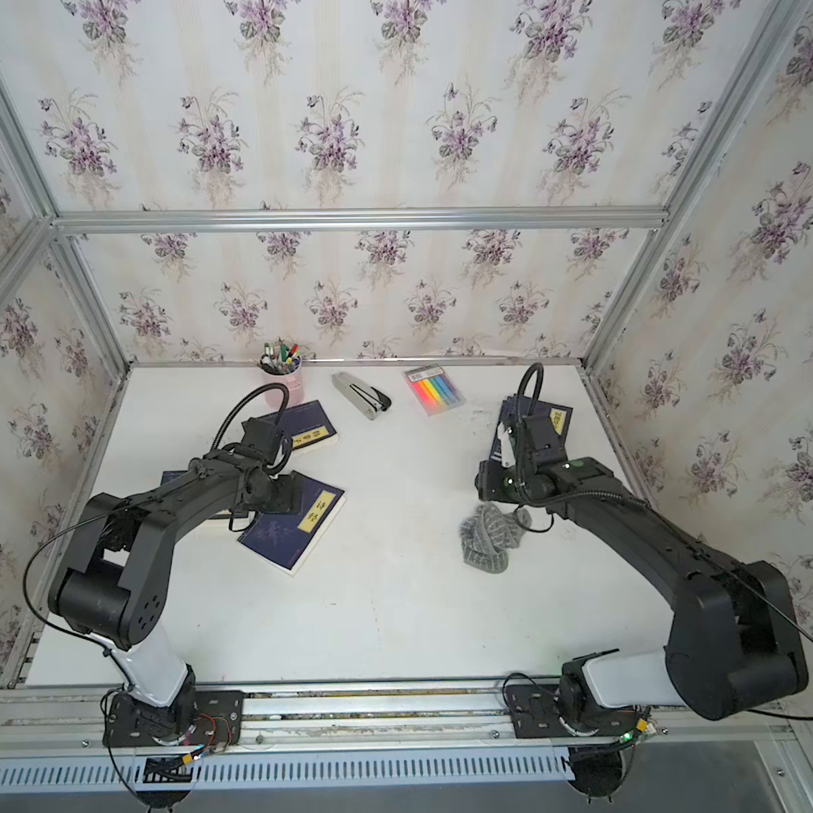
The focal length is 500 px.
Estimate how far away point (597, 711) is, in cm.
64.1
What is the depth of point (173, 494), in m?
0.551
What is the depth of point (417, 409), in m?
1.155
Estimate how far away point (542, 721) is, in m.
0.742
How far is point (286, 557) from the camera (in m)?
0.896
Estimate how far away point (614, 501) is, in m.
0.567
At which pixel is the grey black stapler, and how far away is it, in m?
(369, 406), 1.121 m
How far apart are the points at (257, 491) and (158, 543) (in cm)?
24.0
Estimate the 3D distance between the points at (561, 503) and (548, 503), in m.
0.021
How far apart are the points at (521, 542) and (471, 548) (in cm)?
10.6
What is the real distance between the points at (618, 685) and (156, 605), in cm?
54.4
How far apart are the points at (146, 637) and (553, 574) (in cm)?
72.8
